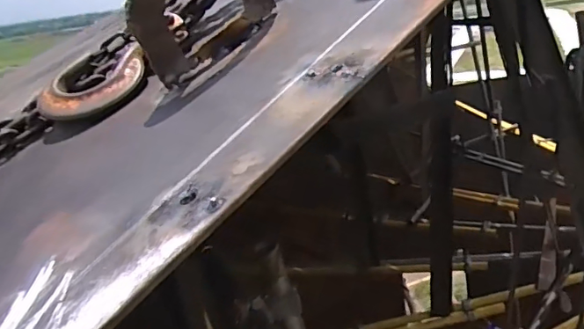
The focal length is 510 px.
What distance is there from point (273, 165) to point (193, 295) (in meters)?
1.644

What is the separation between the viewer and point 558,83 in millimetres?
1505

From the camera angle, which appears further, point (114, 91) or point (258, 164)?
point (114, 91)

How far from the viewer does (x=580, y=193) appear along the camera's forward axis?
72.88 inches

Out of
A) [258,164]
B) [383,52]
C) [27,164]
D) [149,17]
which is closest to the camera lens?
[258,164]

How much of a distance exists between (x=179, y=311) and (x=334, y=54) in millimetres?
1630

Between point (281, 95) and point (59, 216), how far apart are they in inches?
6.76

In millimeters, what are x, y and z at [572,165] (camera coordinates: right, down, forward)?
(1095, 6, 1833)

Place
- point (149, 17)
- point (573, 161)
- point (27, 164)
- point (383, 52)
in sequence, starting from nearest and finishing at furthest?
point (383, 52) → point (149, 17) → point (27, 164) → point (573, 161)

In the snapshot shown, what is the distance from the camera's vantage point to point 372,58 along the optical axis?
0.351 m

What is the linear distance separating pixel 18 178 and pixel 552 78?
1.480 metres

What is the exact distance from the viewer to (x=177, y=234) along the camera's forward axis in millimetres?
297

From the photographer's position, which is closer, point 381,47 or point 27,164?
point 381,47

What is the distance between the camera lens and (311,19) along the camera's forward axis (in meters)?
0.473

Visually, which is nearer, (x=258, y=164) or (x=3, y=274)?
(x=258, y=164)

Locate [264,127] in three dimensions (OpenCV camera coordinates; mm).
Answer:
(-16, -25, 347)

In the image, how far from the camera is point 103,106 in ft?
1.721

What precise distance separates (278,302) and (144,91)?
2.138ft

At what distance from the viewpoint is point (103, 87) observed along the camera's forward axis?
521 millimetres

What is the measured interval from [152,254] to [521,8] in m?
1.322

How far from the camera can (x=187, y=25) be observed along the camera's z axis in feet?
1.903

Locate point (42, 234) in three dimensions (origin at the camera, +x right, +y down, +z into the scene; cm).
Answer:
(-16.0, 4.5, 37.6)

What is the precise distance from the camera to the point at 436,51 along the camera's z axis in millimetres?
2012
